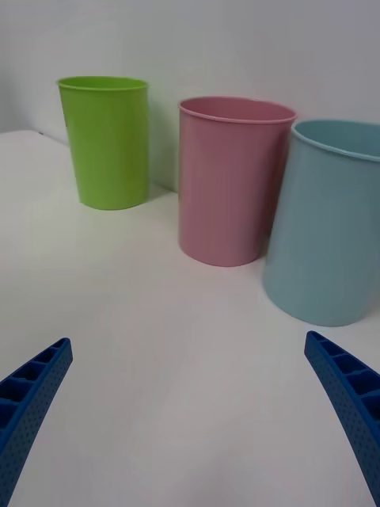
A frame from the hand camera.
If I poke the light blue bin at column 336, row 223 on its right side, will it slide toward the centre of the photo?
yes

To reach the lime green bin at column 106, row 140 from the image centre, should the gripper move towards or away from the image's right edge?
away from

